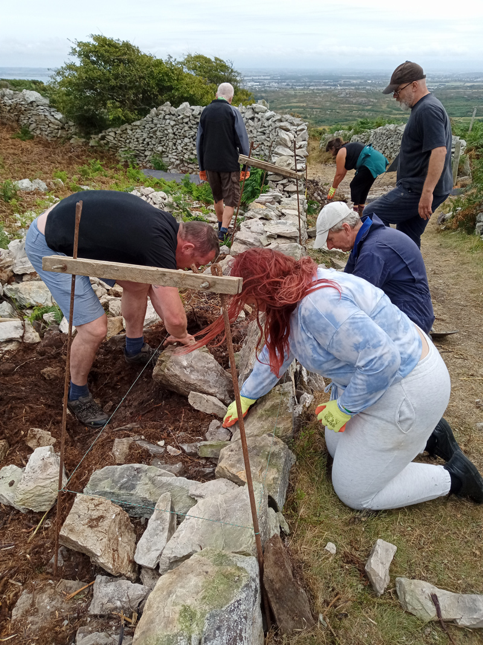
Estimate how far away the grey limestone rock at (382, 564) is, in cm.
221.7
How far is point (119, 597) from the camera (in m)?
2.037
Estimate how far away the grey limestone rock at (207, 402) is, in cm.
320.1
